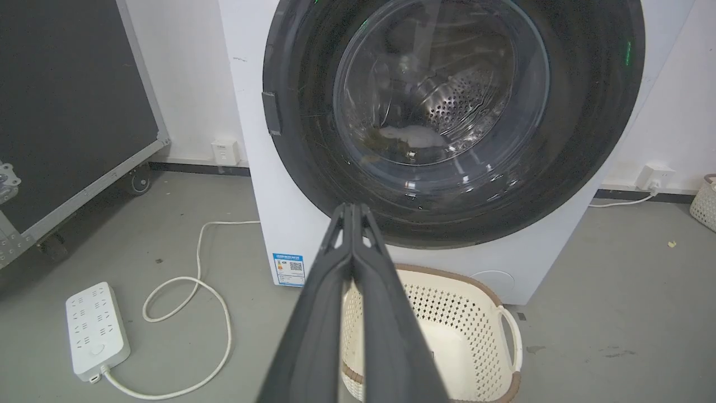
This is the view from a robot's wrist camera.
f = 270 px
Tell me by how much the black wheeled case seen at <66, 100> is farther from the camera than the door seen at <448, 100>.
Answer:
24.6 centimeters
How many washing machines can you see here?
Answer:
There is one washing machine.
is the spot at pixel <549, 342> further away than 30 centimeters from cam
Answer:
Yes
Find the distance between the spot at pixel <521, 294> and the camera.
Answer:
63.4 centimeters
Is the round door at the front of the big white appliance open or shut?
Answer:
Shut
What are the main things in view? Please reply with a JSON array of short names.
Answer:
["washing machine", "basket", "power strip", "white cable", "wall socket", "black wheeled case", "gripper"]
